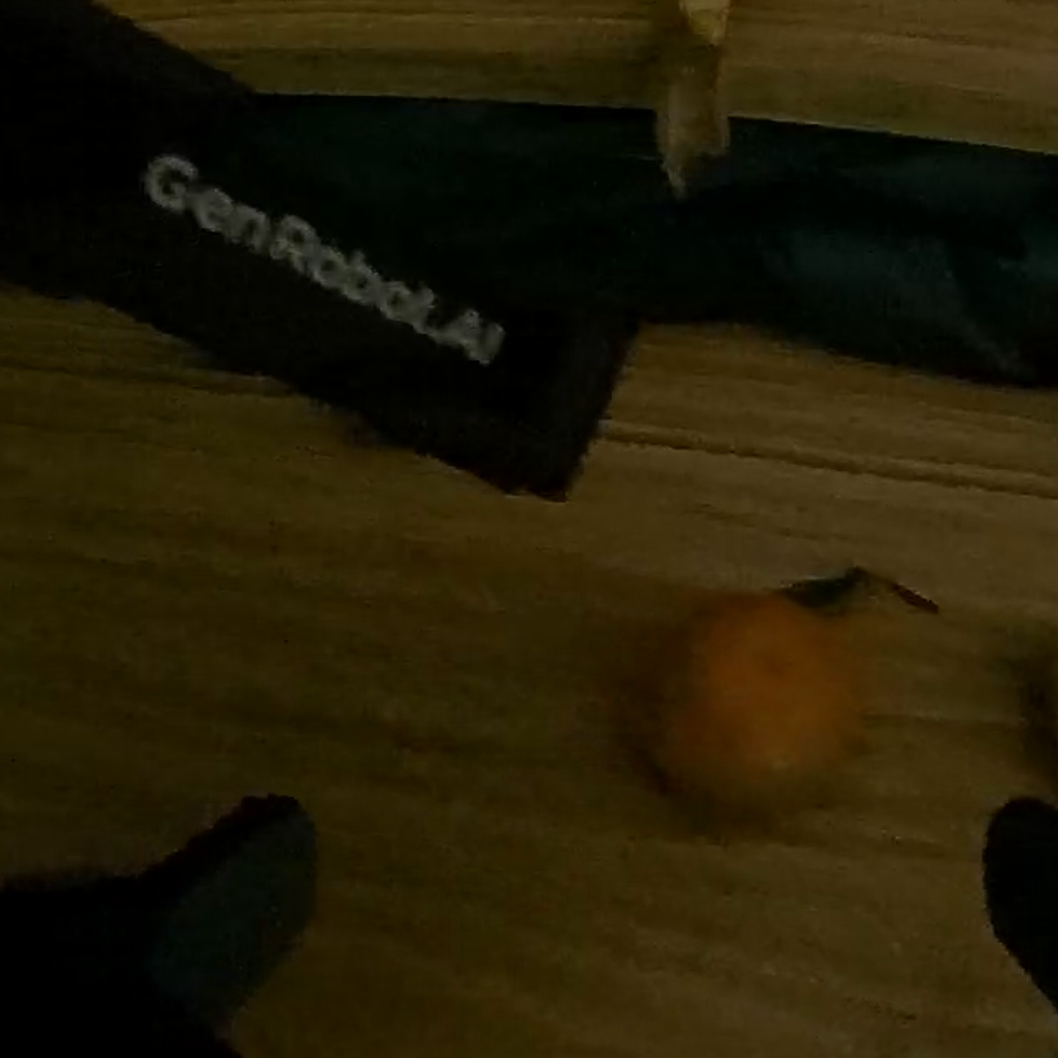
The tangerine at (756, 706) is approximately 0.031m in width.
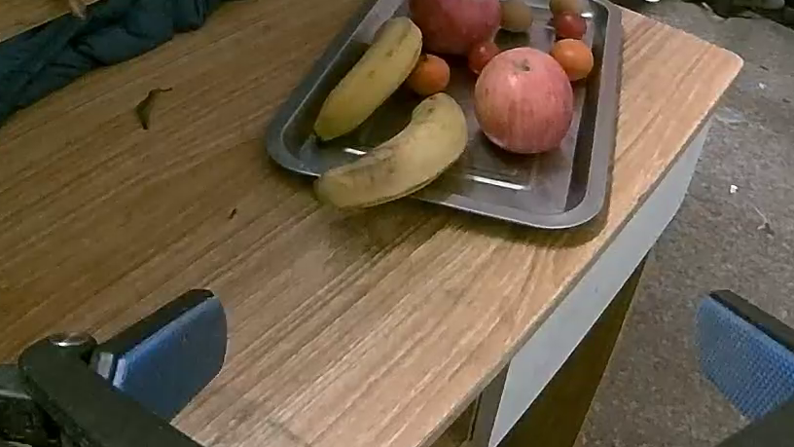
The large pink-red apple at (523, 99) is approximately 0.062m in width.
